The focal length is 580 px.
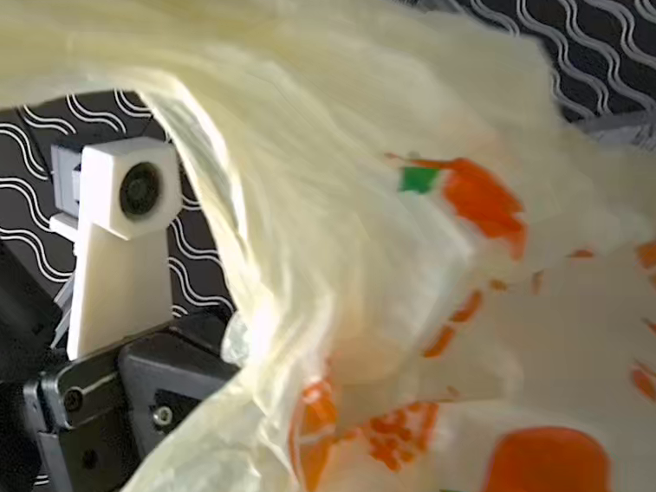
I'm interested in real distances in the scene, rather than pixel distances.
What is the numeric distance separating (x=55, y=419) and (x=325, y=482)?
108 millimetres

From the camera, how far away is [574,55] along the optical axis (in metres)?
0.791

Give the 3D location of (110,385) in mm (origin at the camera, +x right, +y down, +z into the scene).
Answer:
(-79, 47, 196)

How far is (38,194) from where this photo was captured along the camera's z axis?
62.7 cm

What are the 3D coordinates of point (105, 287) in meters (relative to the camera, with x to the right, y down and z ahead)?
(-0.083, 0.014, 0.204)

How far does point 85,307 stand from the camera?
20.0cm

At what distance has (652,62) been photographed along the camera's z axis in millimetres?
739

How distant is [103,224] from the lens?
7.74 inches

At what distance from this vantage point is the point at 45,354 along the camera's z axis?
25.0 centimetres

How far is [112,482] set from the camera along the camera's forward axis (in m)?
0.198

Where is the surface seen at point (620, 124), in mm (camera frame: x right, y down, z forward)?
(331, -132, 798)

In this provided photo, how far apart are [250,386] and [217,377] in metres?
0.052

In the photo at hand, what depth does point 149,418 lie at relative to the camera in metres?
0.196

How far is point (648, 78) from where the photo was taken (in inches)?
29.95
